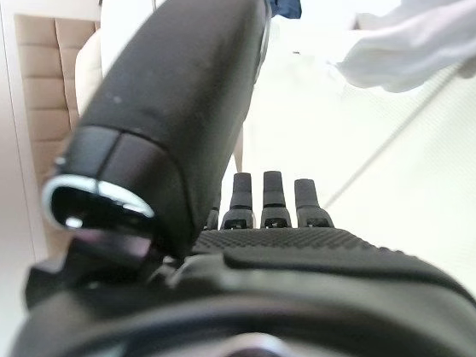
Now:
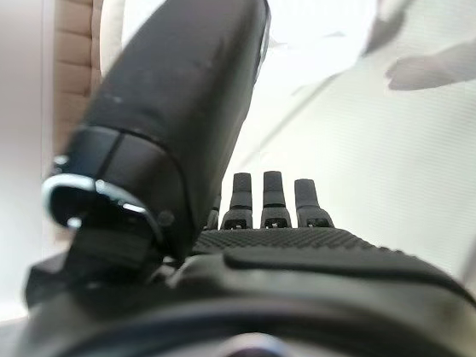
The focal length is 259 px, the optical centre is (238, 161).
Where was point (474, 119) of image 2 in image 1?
out of view
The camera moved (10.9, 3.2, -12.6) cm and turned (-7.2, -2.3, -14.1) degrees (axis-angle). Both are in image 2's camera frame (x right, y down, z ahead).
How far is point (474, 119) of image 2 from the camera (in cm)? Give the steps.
Match in image 1: out of view, so can't triangulate
Estimated depth ≈ 27.9 cm
